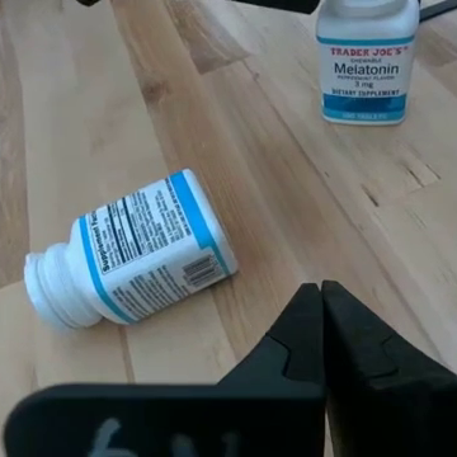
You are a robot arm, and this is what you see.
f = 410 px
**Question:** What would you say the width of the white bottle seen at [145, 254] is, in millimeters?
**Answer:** 53 millimeters

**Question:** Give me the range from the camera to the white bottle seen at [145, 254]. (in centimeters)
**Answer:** 16.9 centimeters

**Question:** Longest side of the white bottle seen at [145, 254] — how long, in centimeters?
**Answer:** 8.4 centimeters

